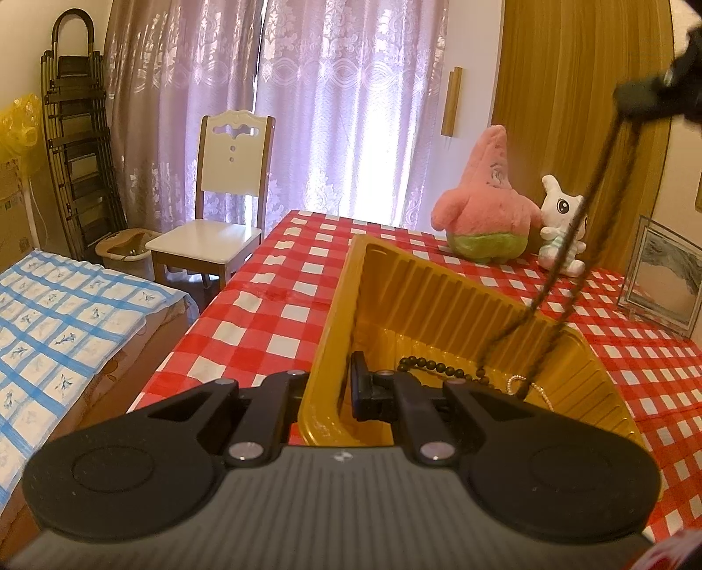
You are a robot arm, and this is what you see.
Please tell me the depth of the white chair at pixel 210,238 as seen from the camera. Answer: 4.3 ft
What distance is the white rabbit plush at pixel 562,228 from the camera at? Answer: 1.7 ft
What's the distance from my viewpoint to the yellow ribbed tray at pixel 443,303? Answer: 0.9 ft
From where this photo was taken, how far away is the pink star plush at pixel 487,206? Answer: 1.6 ft
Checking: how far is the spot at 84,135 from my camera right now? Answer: 4.3 ft
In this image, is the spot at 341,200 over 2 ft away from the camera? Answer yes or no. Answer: yes
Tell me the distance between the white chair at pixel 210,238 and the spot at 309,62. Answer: 3.0 ft
